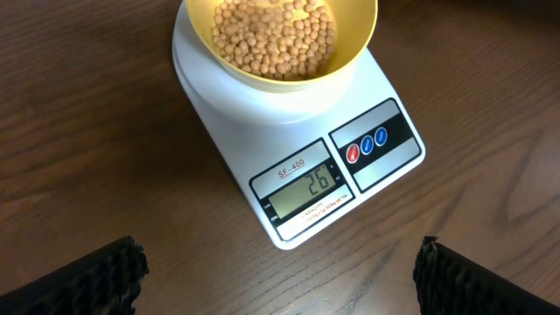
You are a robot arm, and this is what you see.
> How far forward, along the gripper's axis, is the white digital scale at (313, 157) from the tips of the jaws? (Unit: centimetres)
12.8 centimetres
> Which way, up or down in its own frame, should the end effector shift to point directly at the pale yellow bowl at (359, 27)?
up
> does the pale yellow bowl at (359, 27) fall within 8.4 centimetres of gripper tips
no
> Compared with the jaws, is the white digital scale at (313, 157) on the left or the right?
right
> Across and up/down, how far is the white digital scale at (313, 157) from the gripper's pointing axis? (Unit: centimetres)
2.5 centimetres right / 2.5 centimetres down
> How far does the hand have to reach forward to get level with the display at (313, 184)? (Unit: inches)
4.7 inches
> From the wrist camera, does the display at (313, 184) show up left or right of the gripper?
right
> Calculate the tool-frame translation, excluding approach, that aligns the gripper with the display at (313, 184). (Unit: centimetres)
2.5 centimetres right / 4.3 centimetres down
